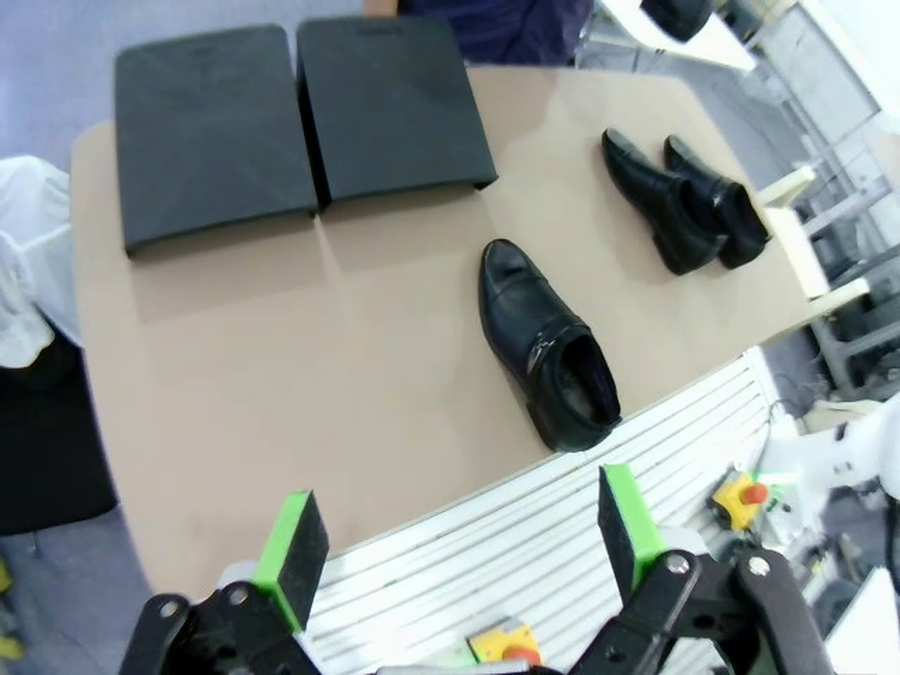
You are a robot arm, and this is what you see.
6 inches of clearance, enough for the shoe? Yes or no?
yes
